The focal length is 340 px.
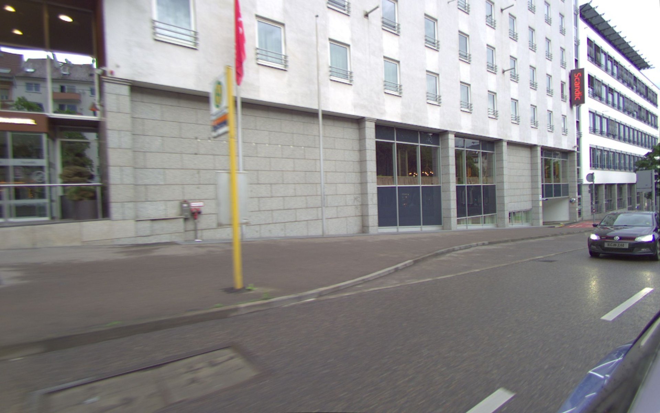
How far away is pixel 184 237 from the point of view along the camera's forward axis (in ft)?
34.8

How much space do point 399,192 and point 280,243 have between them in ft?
28.5

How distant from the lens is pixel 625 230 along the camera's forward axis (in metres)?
10.1

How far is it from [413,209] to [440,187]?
2.79 meters

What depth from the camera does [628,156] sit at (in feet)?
140

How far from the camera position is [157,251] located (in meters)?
8.08

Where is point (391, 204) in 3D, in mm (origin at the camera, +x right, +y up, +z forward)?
(3195, -113, 16652)

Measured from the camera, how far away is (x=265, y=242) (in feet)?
33.0

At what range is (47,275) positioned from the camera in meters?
5.65

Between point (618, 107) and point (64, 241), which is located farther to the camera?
point (618, 107)

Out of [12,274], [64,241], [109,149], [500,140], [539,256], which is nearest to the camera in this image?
[12,274]

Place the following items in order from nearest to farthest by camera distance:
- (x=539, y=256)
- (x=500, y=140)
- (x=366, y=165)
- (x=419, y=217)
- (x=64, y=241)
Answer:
1. (x=64, y=241)
2. (x=539, y=256)
3. (x=366, y=165)
4. (x=419, y=217)
5. (x=500, y=140)

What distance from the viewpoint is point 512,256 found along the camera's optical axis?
406 inches

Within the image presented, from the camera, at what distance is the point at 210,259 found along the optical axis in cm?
742

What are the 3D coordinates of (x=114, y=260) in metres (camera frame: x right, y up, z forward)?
(-4.29, -1.13, 6.94)

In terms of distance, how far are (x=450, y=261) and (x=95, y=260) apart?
8462 millimetres

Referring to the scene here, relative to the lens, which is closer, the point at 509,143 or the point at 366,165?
the point at 366,165

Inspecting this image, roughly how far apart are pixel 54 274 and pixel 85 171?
660cm

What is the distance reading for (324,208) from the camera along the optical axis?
1250 cm

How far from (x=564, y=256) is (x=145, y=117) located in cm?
1320

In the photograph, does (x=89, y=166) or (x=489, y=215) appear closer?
(x=89, y=166)

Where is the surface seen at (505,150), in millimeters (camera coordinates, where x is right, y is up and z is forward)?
(11918, 3306, 22671)

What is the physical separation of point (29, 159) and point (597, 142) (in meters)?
44.4
